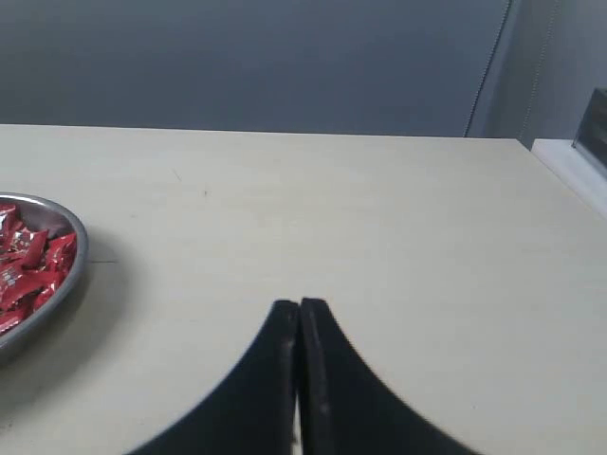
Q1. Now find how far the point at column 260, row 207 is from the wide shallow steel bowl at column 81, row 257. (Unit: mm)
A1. 197 mm

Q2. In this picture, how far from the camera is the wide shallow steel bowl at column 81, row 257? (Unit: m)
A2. 0.364 m

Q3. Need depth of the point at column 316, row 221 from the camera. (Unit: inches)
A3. 19.5 in

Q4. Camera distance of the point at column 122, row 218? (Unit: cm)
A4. 47.9 cm

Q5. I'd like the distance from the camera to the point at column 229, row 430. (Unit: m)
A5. 0.063 m

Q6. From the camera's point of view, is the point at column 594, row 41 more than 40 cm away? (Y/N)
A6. Y

